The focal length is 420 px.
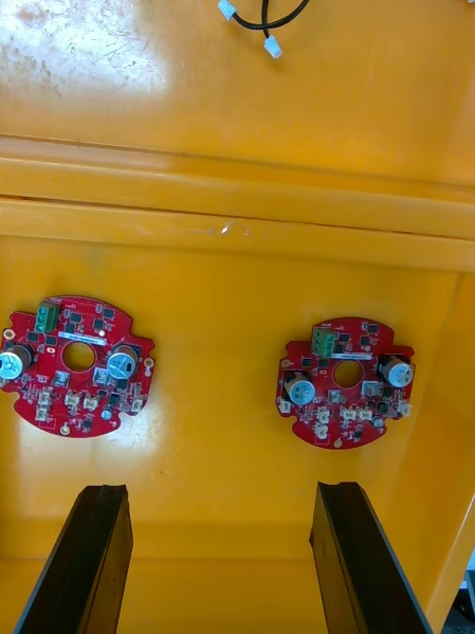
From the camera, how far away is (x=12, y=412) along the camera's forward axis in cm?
27.0

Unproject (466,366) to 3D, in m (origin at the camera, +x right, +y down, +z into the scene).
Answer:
(0.141, 0.031, 0.260)

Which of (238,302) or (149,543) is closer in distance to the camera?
(238,302)

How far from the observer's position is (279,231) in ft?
0.574

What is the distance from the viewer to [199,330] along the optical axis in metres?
0.259

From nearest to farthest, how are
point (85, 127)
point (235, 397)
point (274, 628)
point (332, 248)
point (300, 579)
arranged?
1. point (332, 248)
2. point (85, 127)
3. point (235, 397)
4. point (274, 628)
5. point (300, 579)

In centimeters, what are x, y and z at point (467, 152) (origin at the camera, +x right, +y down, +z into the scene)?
(12.9, -9.2, 23.3)

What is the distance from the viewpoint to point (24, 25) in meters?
0.189

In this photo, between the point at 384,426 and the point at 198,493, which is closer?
the point at 384,426

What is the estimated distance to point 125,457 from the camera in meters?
0.292

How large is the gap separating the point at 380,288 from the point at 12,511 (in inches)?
11.98

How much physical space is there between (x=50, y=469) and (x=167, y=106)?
250 millimetres

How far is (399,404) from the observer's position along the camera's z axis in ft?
0.925

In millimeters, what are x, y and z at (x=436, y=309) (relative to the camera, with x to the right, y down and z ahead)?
(128, -5, 270)

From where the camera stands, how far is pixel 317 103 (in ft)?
0.706

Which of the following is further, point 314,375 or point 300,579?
point 300,579

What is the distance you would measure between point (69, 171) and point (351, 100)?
15.1cm

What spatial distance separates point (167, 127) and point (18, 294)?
0.129 m

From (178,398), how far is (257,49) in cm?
20.9

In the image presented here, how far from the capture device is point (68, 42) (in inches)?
7.63

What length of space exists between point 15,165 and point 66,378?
13.8cm

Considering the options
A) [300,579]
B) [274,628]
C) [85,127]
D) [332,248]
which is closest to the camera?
[332,248]

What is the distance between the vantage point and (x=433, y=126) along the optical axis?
225mm
